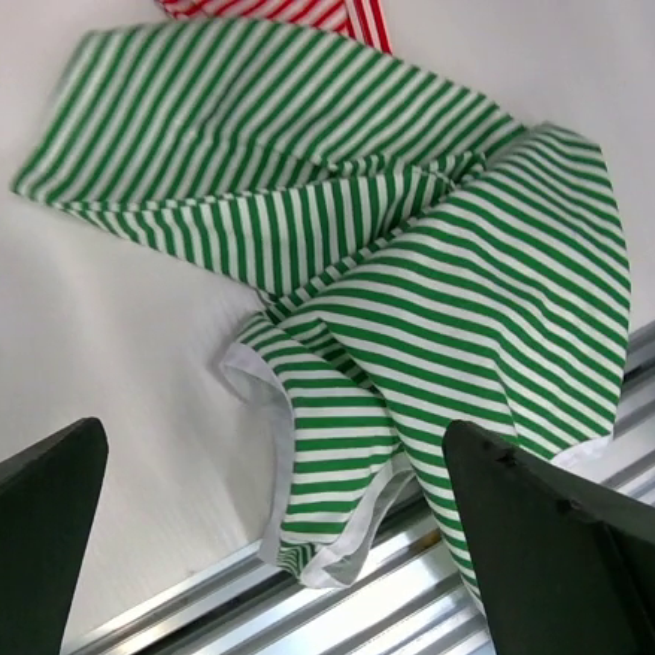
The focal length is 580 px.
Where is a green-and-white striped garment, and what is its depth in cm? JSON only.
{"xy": [428, 242], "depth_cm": 28.6}
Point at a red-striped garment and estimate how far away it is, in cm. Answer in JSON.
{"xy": [369, 33], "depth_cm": 34.1}
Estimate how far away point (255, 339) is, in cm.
28.6
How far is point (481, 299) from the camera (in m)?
0.29
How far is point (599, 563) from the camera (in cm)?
8.0
